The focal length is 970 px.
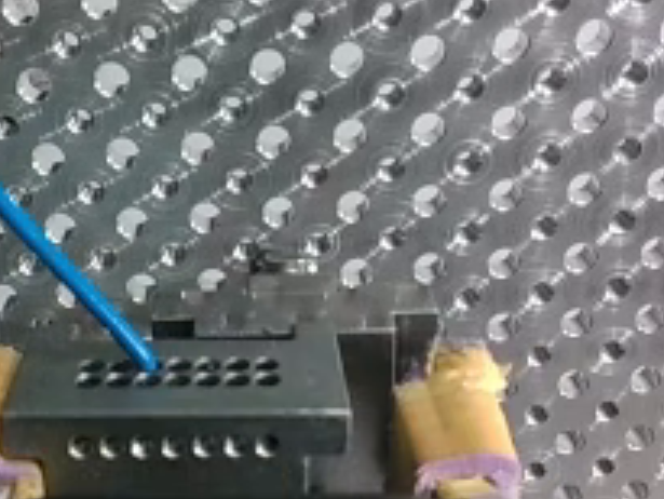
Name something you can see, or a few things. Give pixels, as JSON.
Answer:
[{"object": "connector", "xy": [170, 409]}]

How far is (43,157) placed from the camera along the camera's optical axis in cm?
29.1

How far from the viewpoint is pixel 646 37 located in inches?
11.24

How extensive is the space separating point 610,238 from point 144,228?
0.472ft

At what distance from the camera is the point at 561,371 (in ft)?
1.08

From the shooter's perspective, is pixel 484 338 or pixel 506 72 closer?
pixel 506 72

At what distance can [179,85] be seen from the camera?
0.28 m

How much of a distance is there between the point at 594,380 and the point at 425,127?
10.4cm

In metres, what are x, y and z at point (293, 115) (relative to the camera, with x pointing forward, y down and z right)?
(0.289, -0.040, -0.011)

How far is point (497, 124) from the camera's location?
0.976 ft

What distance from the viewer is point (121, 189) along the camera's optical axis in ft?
0.97

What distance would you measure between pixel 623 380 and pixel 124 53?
192mm

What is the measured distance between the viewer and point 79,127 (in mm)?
288

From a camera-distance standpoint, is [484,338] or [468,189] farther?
[484,338]

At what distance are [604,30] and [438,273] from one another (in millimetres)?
87

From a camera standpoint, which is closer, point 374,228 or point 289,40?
point 289,40

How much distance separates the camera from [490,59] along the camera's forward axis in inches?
11.24

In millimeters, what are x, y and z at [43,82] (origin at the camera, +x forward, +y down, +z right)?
(283, -50, -86)
